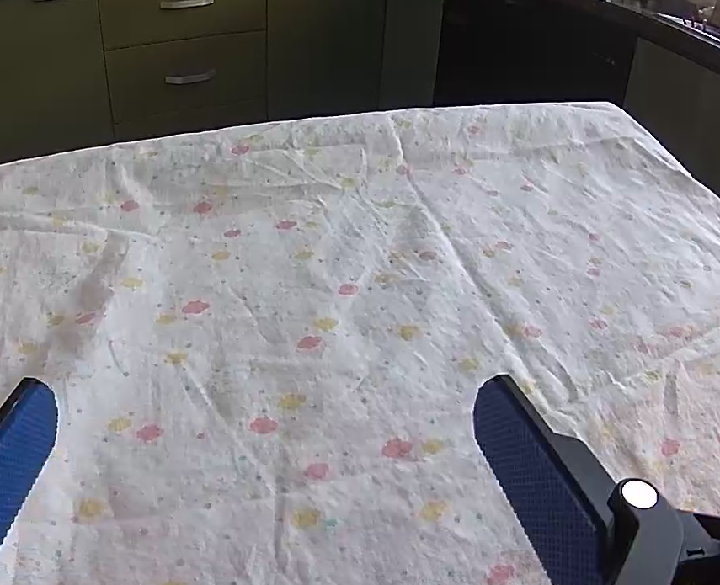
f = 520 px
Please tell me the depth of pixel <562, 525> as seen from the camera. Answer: About 0.078 m from the camera.
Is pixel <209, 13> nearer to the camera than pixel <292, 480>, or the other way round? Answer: Pixel <292, 480> sits closer.
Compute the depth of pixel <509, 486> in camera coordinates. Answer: Maybe 0.100 m.
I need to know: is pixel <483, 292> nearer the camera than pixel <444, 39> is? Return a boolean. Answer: True
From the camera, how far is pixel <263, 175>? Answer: That's 0.292 m.
